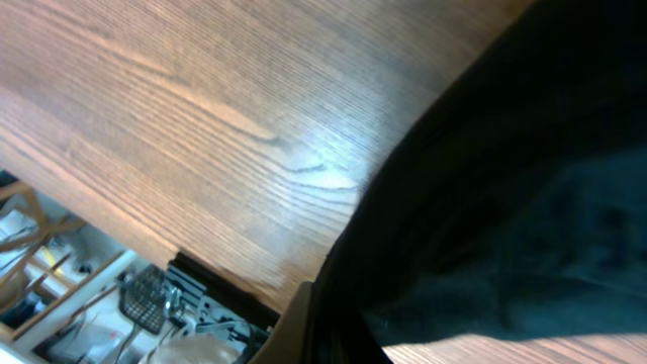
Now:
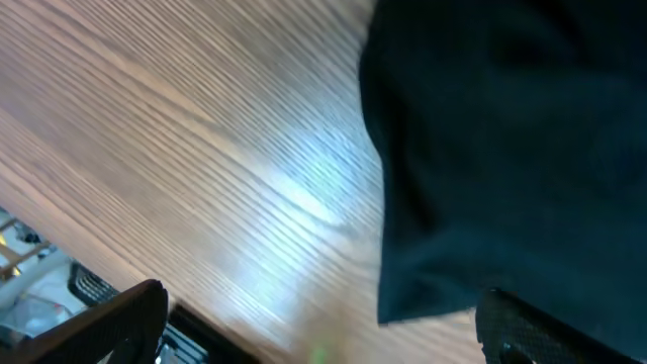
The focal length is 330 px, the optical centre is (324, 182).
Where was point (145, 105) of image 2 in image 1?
[124, 72]
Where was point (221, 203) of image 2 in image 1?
[190, 143]
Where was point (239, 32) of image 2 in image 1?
out of view
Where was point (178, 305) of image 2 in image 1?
[179, 253]
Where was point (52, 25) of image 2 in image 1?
[55, 25]
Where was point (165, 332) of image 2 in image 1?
[172, 276]
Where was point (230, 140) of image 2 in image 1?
[184, 85]
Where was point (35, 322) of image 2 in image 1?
[96, 349]
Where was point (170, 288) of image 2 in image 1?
[172, 238]
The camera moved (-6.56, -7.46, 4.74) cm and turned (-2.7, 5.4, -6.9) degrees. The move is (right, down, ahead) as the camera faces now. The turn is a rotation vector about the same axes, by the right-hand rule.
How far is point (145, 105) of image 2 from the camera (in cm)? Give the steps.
Match in image 1: (124, 72)
Lens distortion: small
With the camera's turn undone = (124, 72) rotated by (2.7, -5.4, 6.9) degrees = (92, 19)
Shift in y = 19 - 105 = -86 px
Pixels from centre = 19 - 182 = -163 px
Depth = (focal length * move down - pixels from centre * move ahead) / shift = (330 * (-7.46) - (-163) * 4.74) / (-86) = (-2461.8 - (-772.62)) / (-86) = -1689.18 / (-86) = 19.6 cm
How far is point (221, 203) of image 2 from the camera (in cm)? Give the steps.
Match in image 1: (190, 143)
Lens distortion: small
With the camera's turn undone = (190, 143) rotated by (2.7, -5.4, 6.9) degrees = (158, 106)
Shift in y = 106 - 203 = -97 px
Pixels from centre = 106 - 182 = -76 px
Depth = (focal length * move down - pixels from centre * move ahead) / shift = (330 * (-7.46) - (-76) * 4.74) / (-97) = (-2461.8 - (-360.24)) / (-97) = -2101.56 / (-97) = 21.7 cm
